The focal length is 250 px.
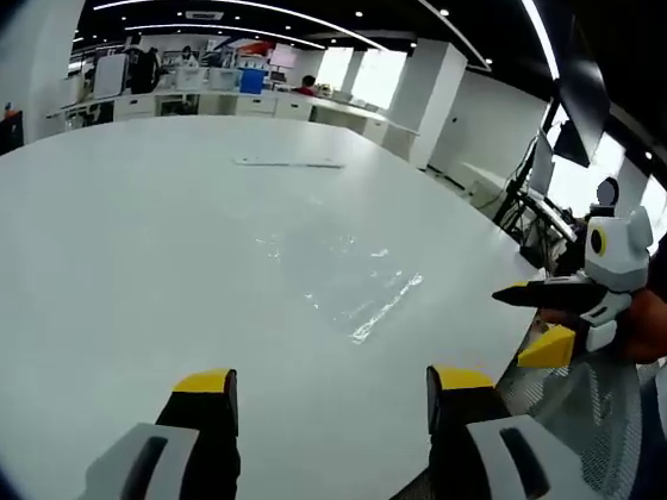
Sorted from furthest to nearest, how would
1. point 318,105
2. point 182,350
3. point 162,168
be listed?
point 318,105 > point 162,168 > point 182,350

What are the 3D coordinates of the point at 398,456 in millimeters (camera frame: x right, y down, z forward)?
(55, 169, 149)

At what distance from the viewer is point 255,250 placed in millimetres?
302

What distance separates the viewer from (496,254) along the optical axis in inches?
20.61

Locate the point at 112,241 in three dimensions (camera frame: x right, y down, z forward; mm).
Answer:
(-285, -12, 231)

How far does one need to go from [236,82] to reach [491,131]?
13.459 ft

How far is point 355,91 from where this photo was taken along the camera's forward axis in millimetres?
5232

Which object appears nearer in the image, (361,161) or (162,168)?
(162,168)

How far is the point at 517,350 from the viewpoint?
28.1cm

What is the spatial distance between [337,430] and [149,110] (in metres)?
2.345

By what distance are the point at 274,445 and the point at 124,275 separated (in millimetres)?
229

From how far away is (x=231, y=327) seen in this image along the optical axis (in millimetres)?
210

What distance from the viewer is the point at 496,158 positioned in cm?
353.6

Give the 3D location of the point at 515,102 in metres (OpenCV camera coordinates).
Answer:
(3.214, -2.589, 2.976)

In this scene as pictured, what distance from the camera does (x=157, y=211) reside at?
303 mm

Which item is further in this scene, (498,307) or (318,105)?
(318,105)

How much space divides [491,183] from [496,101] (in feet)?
9.722

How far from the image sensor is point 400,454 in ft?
0.498

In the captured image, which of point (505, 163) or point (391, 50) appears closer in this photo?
point (505, 163)

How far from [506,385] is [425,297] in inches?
6.88

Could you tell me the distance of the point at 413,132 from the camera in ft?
11.216

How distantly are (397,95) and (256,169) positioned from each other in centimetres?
441.8

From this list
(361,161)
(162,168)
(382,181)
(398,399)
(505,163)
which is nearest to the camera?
(398,399)
